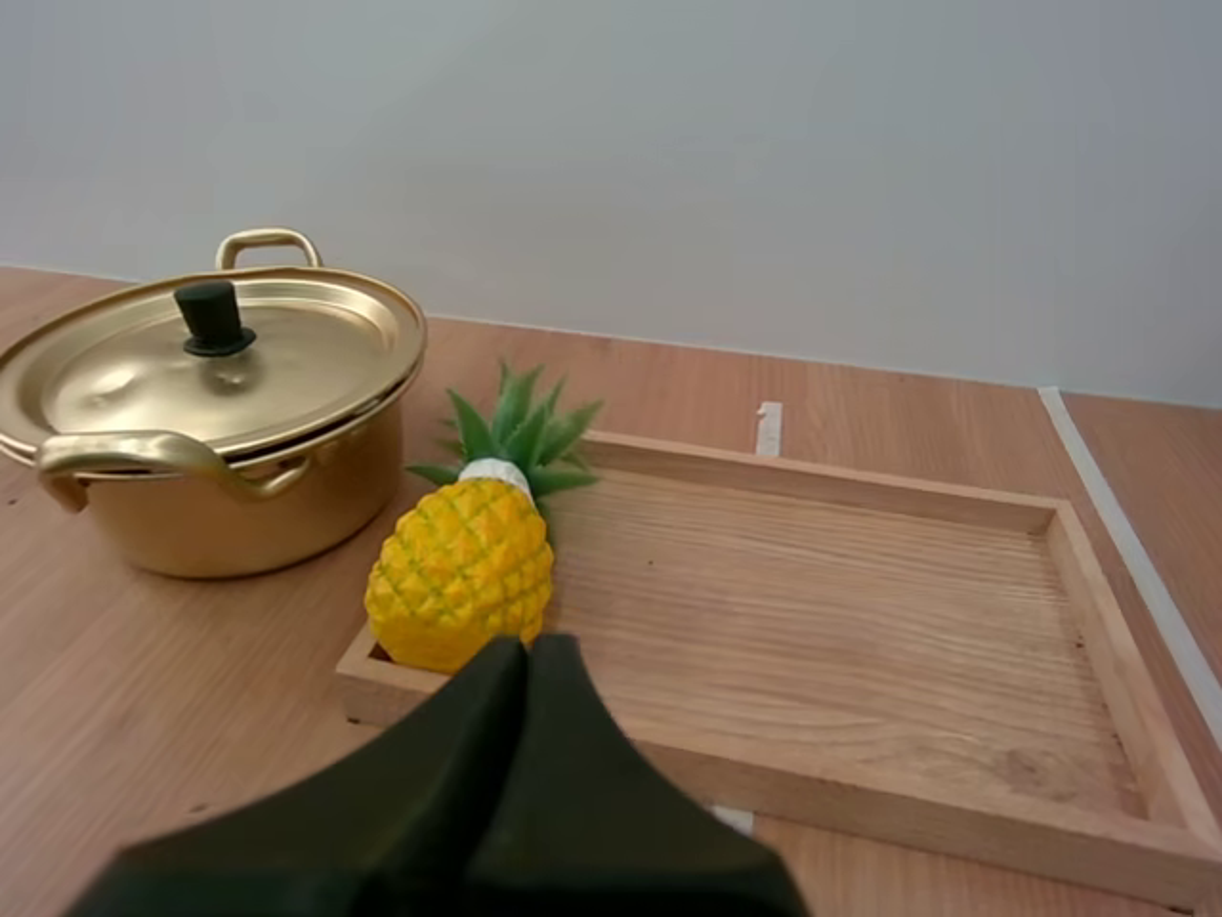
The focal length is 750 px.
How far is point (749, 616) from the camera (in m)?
0.284
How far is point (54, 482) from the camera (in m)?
0.232
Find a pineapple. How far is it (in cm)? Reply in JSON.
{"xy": [461, 577], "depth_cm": 22.2}
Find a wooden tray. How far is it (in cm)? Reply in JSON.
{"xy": [884, 658], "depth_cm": 26.9}
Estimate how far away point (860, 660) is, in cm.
26.8
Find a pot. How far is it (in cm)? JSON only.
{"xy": [214, 409], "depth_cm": 27.4}
